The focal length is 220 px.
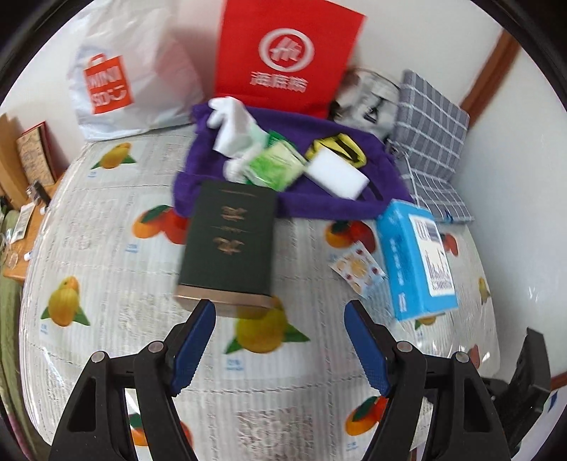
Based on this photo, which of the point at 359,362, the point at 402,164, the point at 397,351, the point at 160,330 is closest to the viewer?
the point at 397,351

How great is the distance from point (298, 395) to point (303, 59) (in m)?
0.47

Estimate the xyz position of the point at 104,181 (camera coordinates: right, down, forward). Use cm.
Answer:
(-26.6, -9.8, 23.9)

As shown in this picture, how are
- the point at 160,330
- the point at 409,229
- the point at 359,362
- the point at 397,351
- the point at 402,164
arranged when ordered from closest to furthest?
the point at 397,351, the point at 160,330, the point at 359,362, the point at 409,229, the point at 402,164

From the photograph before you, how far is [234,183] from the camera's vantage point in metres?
0.21

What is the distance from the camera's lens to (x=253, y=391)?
17.7cm

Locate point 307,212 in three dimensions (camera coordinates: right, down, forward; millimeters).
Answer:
(34, -42, 271)

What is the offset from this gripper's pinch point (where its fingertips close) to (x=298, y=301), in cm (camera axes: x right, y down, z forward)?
(2.0, 2.5, 10.2)

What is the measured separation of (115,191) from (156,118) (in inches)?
5.56

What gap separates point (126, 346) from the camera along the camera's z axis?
0.16m

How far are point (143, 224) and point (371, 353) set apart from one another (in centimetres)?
26.5

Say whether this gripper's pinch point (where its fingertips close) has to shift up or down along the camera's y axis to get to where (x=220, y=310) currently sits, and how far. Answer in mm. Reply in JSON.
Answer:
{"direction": "down", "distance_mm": 20}

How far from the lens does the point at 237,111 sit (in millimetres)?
264

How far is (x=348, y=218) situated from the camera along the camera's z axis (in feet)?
0.94

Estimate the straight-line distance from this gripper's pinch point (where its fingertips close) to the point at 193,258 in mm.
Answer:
81

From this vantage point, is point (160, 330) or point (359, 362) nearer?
point (160, 330)

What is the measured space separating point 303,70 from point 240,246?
13.09 inches

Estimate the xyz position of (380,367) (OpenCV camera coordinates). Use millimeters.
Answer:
(37, 45, 66)

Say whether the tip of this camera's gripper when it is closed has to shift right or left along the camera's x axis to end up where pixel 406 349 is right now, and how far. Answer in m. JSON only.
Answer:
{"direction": "right", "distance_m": 0.050}

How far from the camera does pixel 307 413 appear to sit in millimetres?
175

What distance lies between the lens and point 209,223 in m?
0.18

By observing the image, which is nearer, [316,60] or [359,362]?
[359,362]

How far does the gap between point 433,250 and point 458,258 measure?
0.635 ft

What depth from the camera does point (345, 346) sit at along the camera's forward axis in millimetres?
218

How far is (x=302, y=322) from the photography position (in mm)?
223

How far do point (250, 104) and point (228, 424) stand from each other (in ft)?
1.57

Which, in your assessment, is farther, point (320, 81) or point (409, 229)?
point (320, 81)
